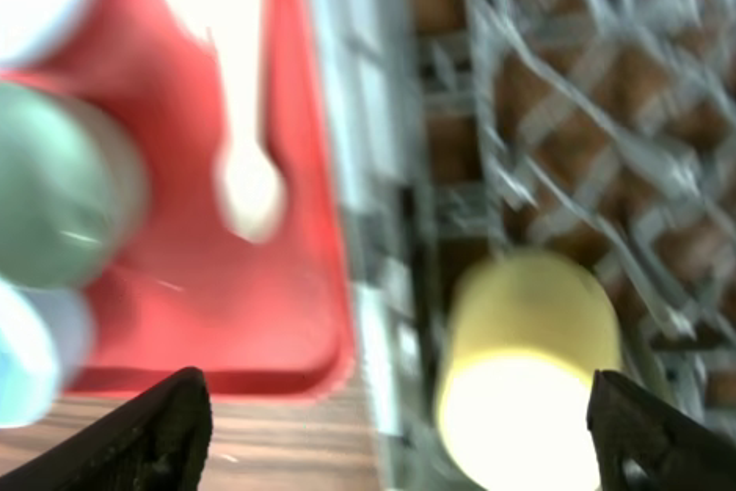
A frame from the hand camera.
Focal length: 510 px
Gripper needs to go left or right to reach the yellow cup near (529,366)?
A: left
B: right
B: right
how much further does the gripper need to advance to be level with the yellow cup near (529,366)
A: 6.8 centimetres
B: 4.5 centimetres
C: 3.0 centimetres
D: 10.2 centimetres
A: 6.8 centimetres
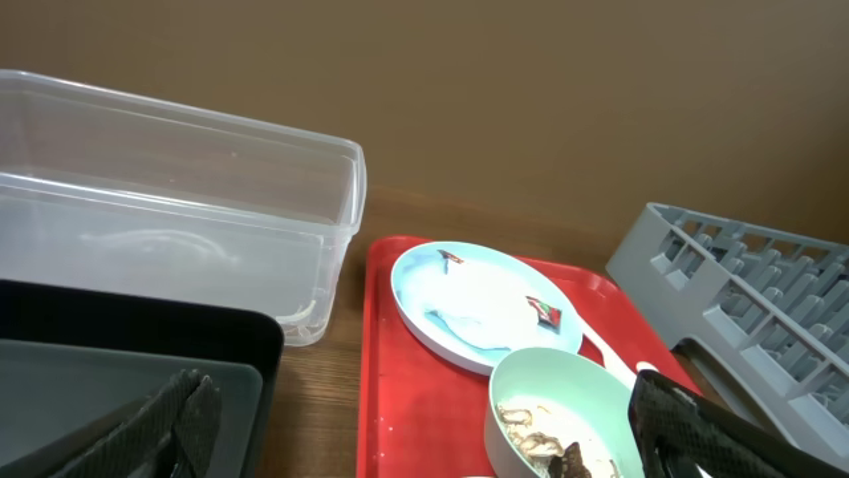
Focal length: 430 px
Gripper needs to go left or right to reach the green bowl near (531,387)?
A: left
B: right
B: right
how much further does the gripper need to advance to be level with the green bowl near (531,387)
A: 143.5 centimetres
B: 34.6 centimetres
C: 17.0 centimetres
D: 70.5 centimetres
C: 17.0 centimetres
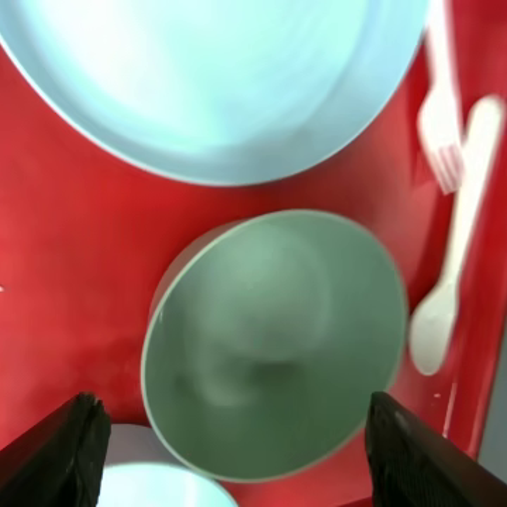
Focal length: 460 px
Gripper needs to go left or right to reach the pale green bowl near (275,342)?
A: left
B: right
B: right
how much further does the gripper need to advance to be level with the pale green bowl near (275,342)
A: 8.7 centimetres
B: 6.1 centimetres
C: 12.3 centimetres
C: 12.3 centimetres
